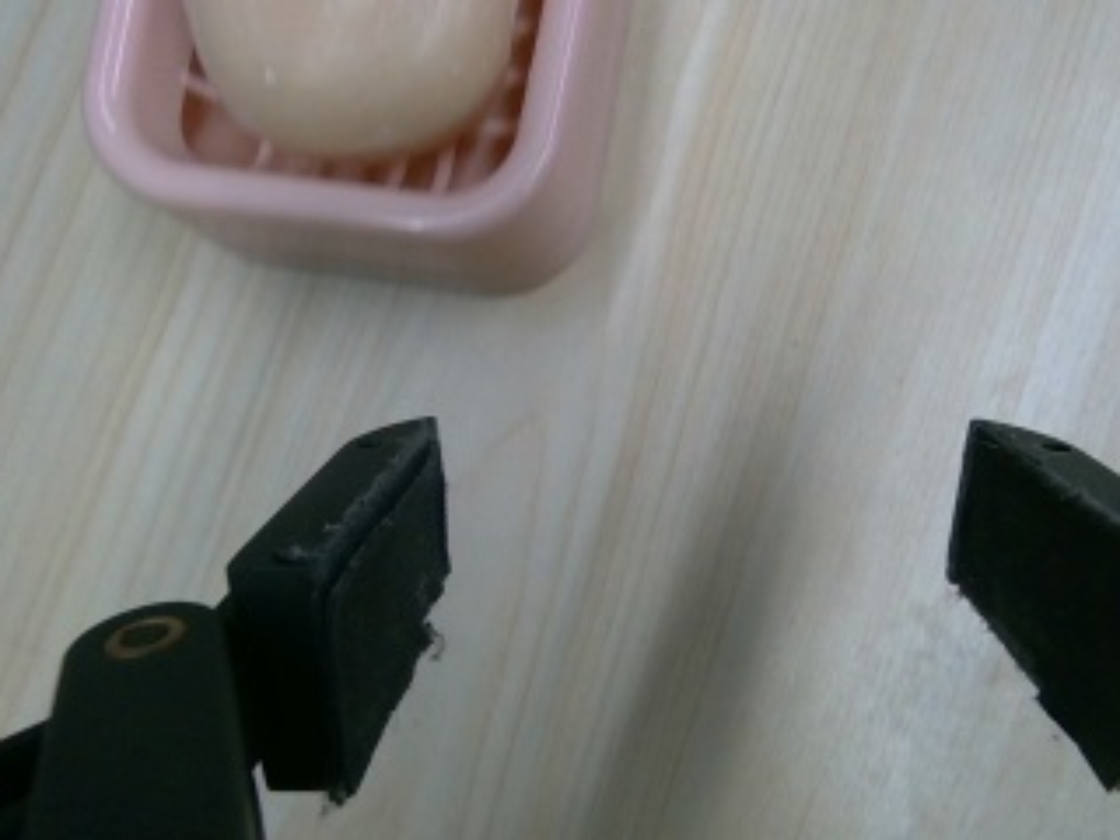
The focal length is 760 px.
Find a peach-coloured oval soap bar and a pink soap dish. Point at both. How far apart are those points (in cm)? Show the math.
Peach-coloured oval soap bar: at (351, 78), depth ≈ 11.8 cm
Pink soap dish: at (467, 215), depth ≈ 12.1 cm
Offset across the image ≈ 2.7 cm
Depth offset = 12.1 − 11.8 = 0.3 cm
Distance = √(offset across the image² + depth offset²) = √(2.7² + 0.3²) = 2.7 cm
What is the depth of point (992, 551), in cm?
9.0
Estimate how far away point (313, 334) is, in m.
0.16
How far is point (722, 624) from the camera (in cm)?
14.6
